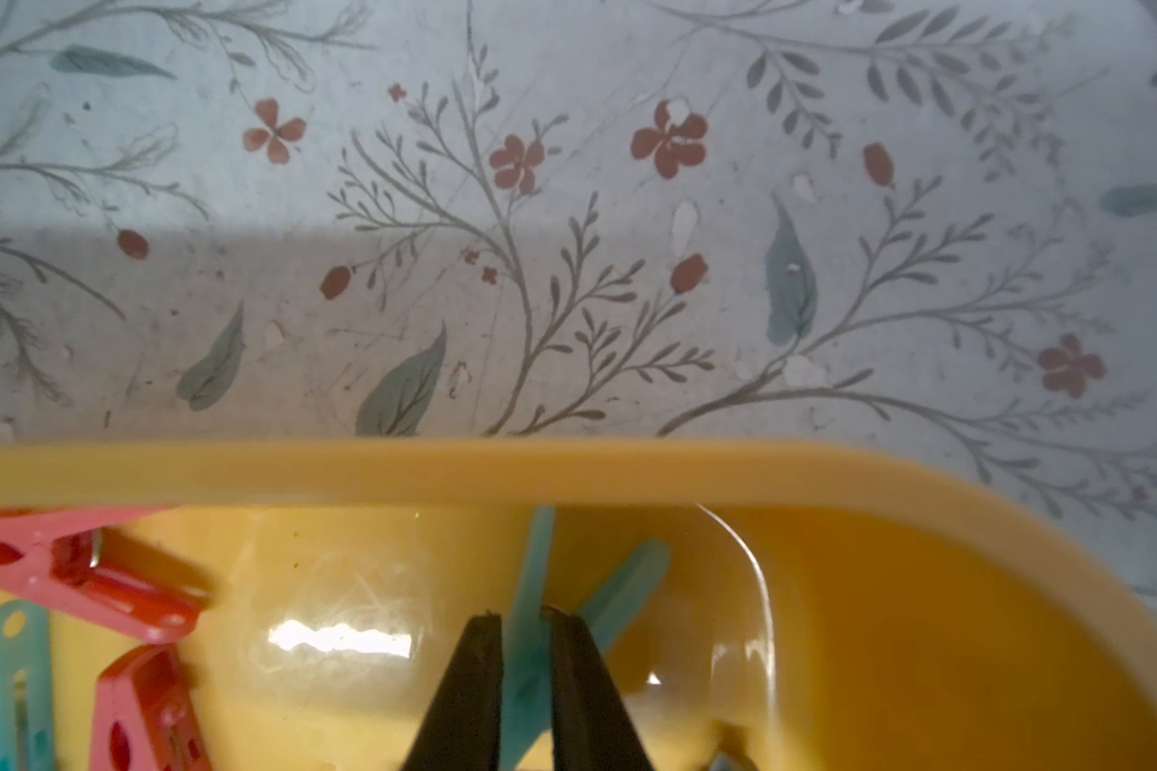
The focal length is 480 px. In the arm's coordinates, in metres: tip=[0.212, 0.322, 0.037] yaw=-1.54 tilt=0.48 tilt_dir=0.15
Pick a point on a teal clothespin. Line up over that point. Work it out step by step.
Teal clothespin: pixel (531, 549)
Where the gripper would land: (530, 617)
Error right in the picture ≈ 0.000 m
Error up in the picture ≈ 0.013 m
Picture right, in the arm's axes = (cos(yaw), sin(yaw)) = (cos(-1.54), sin(-1.54)) = (0.031, -1.000)
Picture up, in the arm's axes = (-sin(yaw), cos(yaw)) = (1.000, 0.031)
Move = error right * picture right + error up * picture up = 0.000 * (0.031, -1.000) + 0.013 * (1.000, 0.031) = (0.013, 0.000) m
Goal = tip + move = (0.212, 0.322) + (0.013, 0.000) = (0.225, 0.322) m
Distance to move = sqrt(0.013^2 + 0.000^2) = 0.013 m
Lined up to begin with (within 0.02 m)? 0.013 < 0.02, so yes
